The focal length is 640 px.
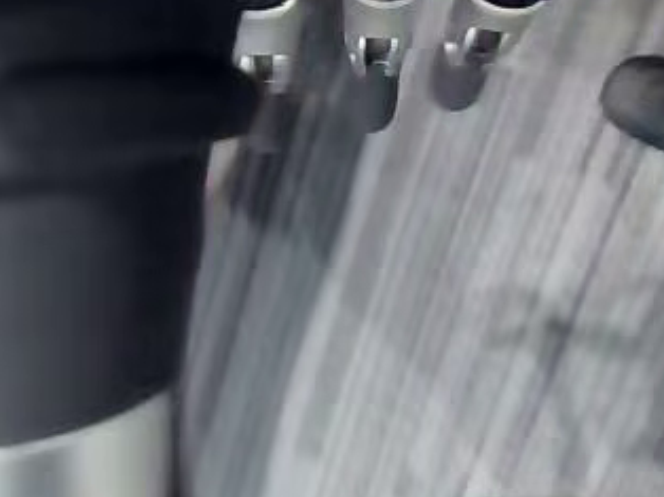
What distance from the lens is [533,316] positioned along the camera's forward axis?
0.596 meters

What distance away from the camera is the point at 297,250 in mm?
701

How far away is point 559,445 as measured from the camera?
0.592 m

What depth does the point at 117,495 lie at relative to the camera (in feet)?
0.199

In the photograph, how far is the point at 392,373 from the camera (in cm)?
66.0

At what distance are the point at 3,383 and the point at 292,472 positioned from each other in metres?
0.708

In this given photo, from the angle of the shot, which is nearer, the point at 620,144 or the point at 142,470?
the point at 142,470

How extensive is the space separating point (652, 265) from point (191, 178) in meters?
0.568

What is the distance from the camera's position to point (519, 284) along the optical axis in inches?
23.66

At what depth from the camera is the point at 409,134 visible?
2.095 feet

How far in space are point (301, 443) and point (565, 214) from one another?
0.370 metres

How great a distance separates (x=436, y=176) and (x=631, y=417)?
0.274 m

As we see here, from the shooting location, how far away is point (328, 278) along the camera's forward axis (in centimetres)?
68.7

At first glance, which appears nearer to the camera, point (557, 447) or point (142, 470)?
point (142, 470)

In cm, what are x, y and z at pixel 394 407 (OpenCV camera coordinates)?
(6.4, 16.3, 66.0)

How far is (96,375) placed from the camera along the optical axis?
0.056 m

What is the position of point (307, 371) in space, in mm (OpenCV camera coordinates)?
(-27, 135, 703)

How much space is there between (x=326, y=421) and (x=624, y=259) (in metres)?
0.340

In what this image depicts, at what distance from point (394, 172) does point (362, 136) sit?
51 mm

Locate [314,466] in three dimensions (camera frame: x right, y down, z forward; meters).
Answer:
(-0.020, 0.242, 0.706)

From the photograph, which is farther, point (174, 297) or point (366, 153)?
point (366, 153)
